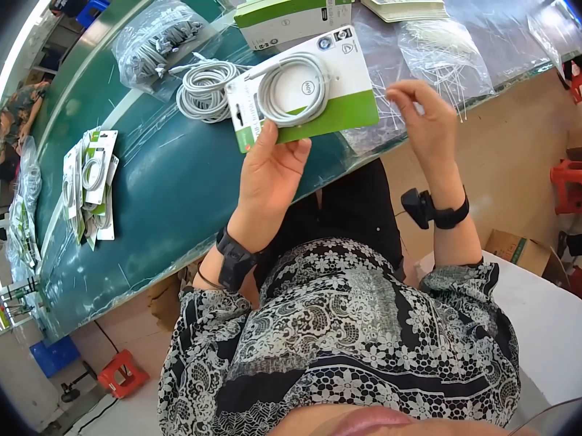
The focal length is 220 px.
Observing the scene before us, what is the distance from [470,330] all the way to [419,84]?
0.906ft

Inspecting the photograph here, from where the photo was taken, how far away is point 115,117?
389mm

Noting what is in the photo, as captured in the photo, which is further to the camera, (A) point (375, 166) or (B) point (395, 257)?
(A) point (375, 166)

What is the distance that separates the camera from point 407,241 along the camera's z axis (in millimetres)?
1062

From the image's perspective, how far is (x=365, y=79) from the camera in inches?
6.29

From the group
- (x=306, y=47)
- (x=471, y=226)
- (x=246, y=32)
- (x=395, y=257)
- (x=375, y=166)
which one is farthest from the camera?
(x=375, y=166)

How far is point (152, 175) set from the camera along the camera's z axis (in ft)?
1.305

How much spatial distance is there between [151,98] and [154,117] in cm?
5.3

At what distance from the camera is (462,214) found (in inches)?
9.38

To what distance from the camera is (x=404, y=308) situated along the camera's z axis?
0.207m

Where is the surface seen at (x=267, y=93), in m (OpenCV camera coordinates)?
(-0.027, -0.135, 0.215)

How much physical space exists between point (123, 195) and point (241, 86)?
393 mm

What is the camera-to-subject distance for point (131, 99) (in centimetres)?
37.4

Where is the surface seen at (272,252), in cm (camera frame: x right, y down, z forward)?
(-4.4, 8.1, 51.9)

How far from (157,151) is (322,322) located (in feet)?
1.411

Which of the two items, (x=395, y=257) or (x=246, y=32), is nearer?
(x=246, y=32)

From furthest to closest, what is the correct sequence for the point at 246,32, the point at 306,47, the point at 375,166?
1. the point at 375,166
2. the point at 246,32
3. the point at 306,47

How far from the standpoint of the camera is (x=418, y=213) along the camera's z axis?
11.49 inches

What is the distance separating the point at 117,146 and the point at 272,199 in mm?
448

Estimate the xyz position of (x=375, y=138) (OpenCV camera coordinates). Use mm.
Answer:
(136, -128, 324)

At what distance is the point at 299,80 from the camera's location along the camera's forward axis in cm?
19.4

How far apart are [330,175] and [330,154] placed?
3.4 cm
